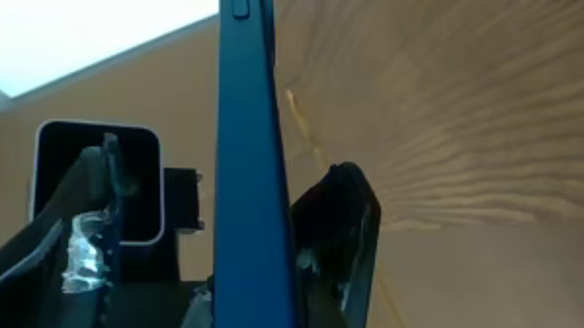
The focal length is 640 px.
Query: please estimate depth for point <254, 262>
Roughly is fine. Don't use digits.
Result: seven centimetres
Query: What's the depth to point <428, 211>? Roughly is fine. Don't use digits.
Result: fifty-eight centimetres
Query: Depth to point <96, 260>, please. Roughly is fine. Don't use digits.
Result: ten centimetres
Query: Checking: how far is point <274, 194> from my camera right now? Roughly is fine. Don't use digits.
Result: eight centimetres
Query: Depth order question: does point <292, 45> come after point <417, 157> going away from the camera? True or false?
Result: true
